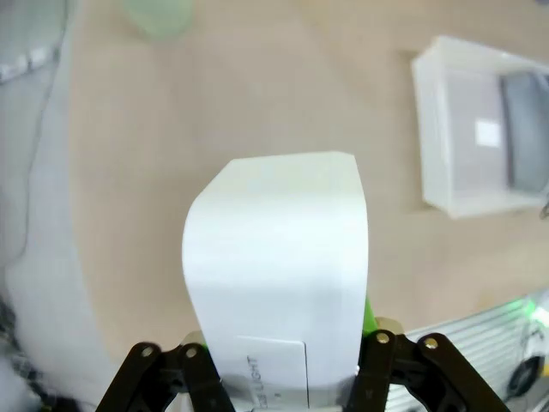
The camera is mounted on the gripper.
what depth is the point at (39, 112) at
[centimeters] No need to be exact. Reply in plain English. Looks like 101 cm.
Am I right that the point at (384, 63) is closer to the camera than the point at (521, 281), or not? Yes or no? Yes
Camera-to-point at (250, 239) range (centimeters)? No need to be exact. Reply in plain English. Roughly 8 cm.
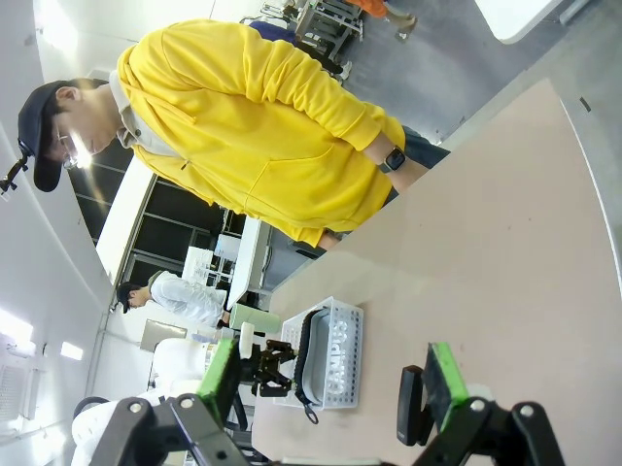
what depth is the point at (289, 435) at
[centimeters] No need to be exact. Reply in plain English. Looks like 83 cm.
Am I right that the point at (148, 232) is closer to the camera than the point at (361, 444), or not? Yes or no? No
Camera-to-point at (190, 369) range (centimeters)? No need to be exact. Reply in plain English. Roughly 71 cm.
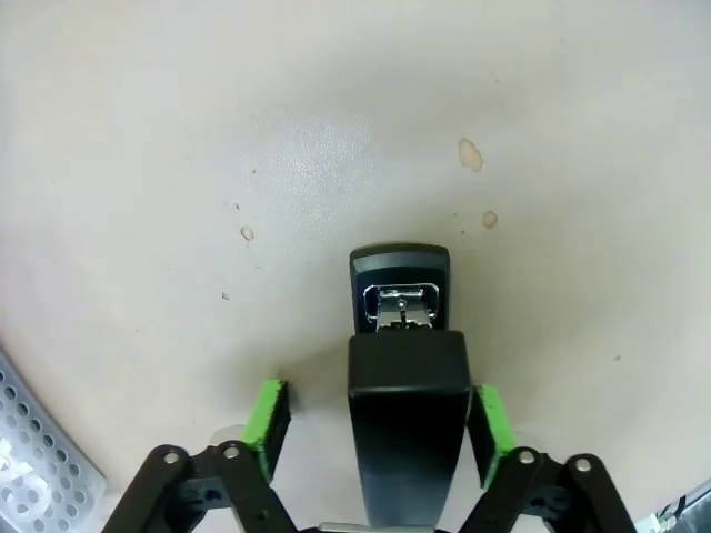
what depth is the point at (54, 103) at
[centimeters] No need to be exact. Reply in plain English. Looks like 11 cm.
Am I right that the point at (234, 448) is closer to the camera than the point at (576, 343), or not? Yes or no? Yes
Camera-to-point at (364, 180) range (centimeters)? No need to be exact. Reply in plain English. Roughly 12 cm.
